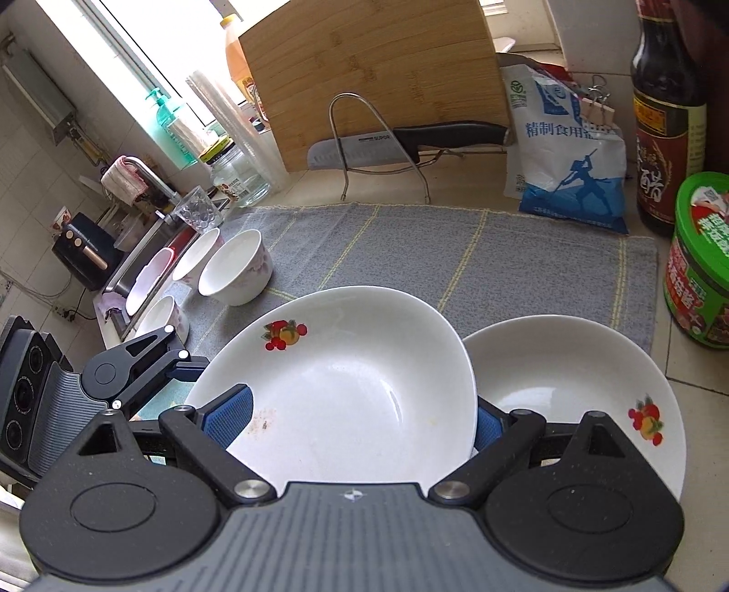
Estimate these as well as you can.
- camera-to-pixel x=617, y=368 distance: 15.6 centimeters
- camera-to-pixel x=570, y=552 distance: 3.5 centimeters
- camera-to-pixel x=331, y=308 distance: 18.1 centimeters
- camera-to-pixel x=592, y=440 distance: 7.3 centimeters
- camera-to-pixel x=486, y=414 distance: 10.5 centimeters
- camera-to-pixel x=484, y=100 distance: 27.3 centimeters
